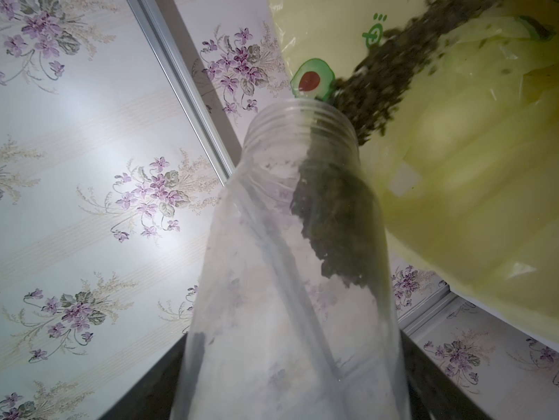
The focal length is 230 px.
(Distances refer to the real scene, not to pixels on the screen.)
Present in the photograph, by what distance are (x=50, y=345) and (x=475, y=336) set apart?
0.827m

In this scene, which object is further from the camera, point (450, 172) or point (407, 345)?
point (450, 172)

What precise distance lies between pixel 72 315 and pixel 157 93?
35.6 cm

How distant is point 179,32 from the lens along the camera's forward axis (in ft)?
1.170

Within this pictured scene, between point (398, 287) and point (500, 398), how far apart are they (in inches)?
9.60

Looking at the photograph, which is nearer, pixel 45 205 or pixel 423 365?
pixel 423 365

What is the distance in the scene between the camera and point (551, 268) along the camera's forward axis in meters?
0.090

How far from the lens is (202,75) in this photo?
37.5 centimetres

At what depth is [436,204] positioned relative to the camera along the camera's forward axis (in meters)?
0.145

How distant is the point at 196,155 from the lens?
0.397m

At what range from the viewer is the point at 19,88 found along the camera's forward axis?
1.076 ft

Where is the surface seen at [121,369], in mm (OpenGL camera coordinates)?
(-277, -262, -439)

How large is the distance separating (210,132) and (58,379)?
45.5 cm

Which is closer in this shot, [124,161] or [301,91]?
[301,91]

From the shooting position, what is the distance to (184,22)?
1.161ft

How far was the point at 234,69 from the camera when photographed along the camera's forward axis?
0.383m

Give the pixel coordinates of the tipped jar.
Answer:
(291,253)

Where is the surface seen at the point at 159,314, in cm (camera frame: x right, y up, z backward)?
(-21.1, -17.2, -43.6)
